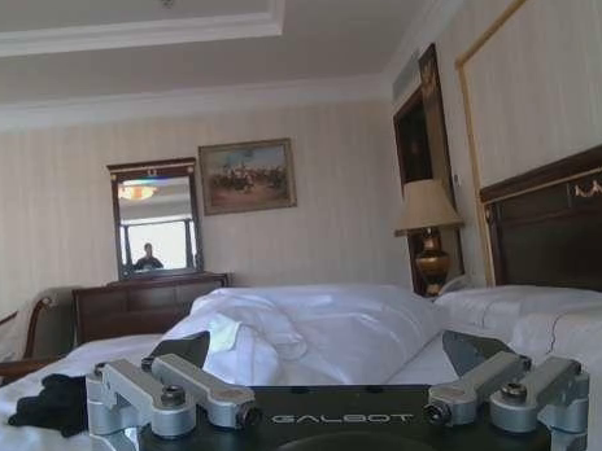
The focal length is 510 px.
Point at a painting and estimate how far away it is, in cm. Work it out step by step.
Position in the image: (247, 175)
Edges: (202, 181), (292, 172)
Size in the image = √((292 - 202)² + (181 - 172)²) = 90 px
Real size ≈ 78.3 cm
Distance = focal length · real size / size in the image = 510 · 78.3 / 90 = 443.7 cm
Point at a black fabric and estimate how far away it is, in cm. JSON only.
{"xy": [59, 408], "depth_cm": 106.1}
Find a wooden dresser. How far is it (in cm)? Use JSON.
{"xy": [129, 307], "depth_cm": 387.8}
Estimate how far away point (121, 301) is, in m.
3.88
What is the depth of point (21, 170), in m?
4.38
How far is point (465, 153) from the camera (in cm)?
312.9
